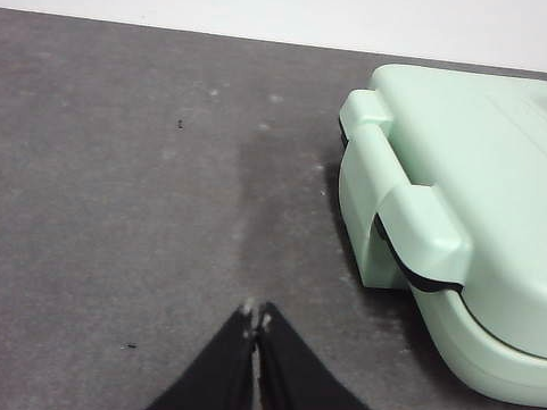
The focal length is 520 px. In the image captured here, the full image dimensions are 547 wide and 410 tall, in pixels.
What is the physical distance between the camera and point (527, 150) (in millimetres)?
294

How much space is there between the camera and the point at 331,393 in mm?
81

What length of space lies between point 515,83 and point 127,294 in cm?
31.8

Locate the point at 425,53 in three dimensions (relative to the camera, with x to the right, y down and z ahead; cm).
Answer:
(21.4, -21.3, 73.2)

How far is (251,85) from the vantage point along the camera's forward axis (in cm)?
55.5

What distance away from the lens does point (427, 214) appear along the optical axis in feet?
0.80

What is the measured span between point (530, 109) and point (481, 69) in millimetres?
408

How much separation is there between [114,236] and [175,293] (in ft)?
0.20

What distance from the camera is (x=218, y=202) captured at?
0.36m

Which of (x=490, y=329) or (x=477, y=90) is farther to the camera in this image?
(x=477, y=90)

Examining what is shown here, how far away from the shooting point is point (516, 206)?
0.24 m

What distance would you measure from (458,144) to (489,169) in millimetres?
27

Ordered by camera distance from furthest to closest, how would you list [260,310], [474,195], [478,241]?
1. [474,195]
2. [478,241]
3. [260,310]

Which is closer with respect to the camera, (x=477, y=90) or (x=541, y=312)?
(x=541, y=312)

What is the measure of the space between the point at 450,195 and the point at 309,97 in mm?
322

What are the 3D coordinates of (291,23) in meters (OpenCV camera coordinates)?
(0.024, -0.244, 0.692)

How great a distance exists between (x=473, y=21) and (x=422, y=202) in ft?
1.84

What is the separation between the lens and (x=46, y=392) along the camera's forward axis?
0.742 feet

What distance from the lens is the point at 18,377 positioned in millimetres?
230

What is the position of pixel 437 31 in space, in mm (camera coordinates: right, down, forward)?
(224, -239, 715)

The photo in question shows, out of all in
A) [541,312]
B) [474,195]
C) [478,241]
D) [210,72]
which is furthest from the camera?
[210,72]

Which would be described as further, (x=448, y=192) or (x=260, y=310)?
(x=448, y=192)

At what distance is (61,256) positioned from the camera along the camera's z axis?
29.6cm
